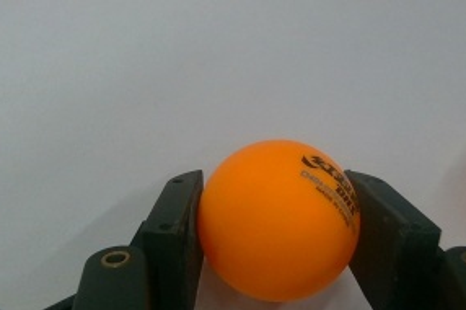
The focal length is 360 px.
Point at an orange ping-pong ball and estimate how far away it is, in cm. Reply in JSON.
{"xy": [277, 229], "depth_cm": 6.7}
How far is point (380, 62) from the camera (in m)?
0.16
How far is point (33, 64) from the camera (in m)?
0.14
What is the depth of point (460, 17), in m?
0.18
